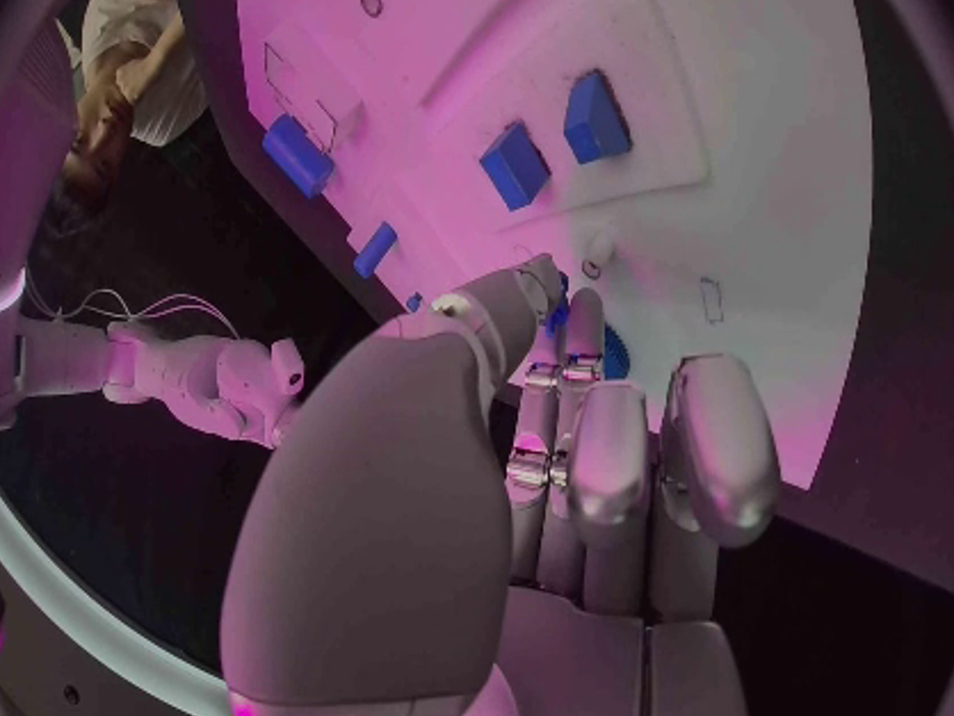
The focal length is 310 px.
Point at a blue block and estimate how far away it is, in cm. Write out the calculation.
Position in the image: (512, 163)
Edge pixels: (498, 139), (534, 197)
Size in the image = sqrt((534 - 498)**2 + (197 - 139)**2) = 68 px
True size ~ 2.1 cm
Depth = focal length * true size / size in the image = 310 * 2.1 / 68 = 9.6 cm
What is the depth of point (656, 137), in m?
0.069
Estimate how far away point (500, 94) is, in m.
0.090
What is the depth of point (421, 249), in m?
0.223
